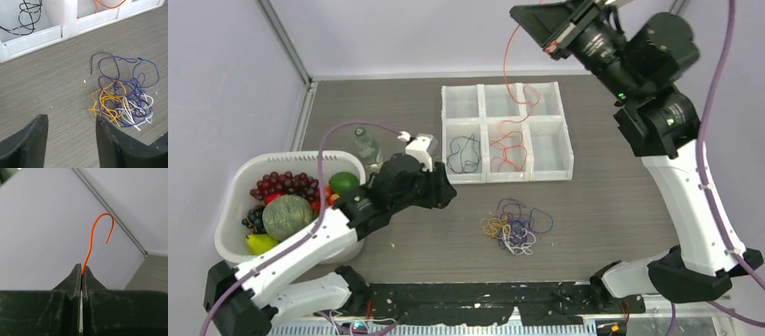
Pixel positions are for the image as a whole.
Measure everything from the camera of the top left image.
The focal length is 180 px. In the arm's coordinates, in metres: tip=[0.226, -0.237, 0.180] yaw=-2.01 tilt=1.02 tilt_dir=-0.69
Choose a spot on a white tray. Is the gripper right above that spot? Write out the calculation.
White tray: pixel (33, 38)
Spot straight below the gripper: (35, 116)
Error right in the image ≈ -0.016 m
Error up in the image ≈ 0.115 m
Image right, in the arm's axes = (cos(yaw), sin(yaw)) = (cos(-2.01), sin(-2.01)) = (-0.425, -0.905)
Image up, in the arm's axes = (-sin(yaw), cos(yaw)) = (0.905, -0.425)
Move = error right * image right + error up * image up = -0.016 * (-0.425, -0.905) + 0.115 * (0.905, -0.425) = (0.111, -0.034) m
New position = tip + move = (0.226, -0.237) + (0.111, -0.034) = (0.337, -0.271) m
Length of the move = sqrt(0.111^2 + (-0.034)^2) = 0.116 m
Lined up (within 0.02 m)? 0.116 >= 0.02, so no
